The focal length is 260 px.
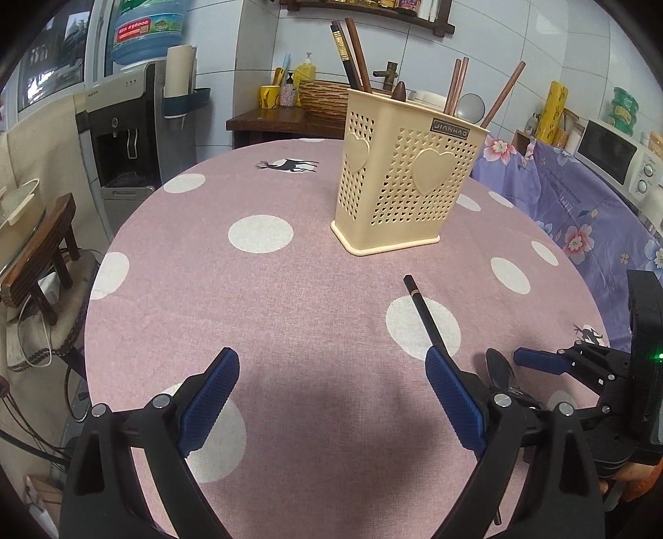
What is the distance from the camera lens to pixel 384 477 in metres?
0.118

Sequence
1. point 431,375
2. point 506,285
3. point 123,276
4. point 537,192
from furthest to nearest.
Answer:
point 537,192, point 506,285, point 123,276, point 431,375

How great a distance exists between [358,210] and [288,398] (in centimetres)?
16.8

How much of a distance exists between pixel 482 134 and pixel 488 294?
173 millimetres

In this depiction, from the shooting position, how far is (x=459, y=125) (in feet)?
0.581

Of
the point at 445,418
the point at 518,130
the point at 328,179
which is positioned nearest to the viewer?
the point at 445,418

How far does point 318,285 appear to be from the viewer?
22.2 cm

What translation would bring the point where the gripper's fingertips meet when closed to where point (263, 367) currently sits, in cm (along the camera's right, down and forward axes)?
(-4.6, 2.6, 3.1)

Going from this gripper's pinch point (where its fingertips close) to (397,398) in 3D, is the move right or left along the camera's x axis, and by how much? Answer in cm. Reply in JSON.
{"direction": "right", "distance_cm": 4.5}

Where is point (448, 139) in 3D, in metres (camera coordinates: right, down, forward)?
(0.104, -0.124, 0.186)

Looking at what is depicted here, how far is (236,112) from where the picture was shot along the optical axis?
2.410ft

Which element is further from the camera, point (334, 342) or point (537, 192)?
point (537, 192)

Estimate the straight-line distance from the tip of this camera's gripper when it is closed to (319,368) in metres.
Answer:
0.047

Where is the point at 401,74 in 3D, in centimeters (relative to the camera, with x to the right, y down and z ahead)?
(31.9, -93.7, 85.6)

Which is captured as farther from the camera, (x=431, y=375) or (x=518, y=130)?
(x=518, y=130)

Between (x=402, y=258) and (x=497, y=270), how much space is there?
14.3 centimetres

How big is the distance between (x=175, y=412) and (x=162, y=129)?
84.7cm

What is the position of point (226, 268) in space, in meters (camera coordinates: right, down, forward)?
(-0.097, -0.009, 0.220)

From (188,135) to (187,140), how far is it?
2.0 cm

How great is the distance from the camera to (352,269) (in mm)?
243

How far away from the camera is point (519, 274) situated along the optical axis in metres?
0.288

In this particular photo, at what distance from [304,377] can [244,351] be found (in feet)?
0.152

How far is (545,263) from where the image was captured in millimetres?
330

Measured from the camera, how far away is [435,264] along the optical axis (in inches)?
10.57

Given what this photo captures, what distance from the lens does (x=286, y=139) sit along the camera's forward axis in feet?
2.542

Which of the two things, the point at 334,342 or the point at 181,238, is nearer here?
the point at 334,342

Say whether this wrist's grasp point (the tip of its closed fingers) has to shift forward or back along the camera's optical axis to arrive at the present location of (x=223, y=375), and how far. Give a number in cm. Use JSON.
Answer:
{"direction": "back", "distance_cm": 3.8}
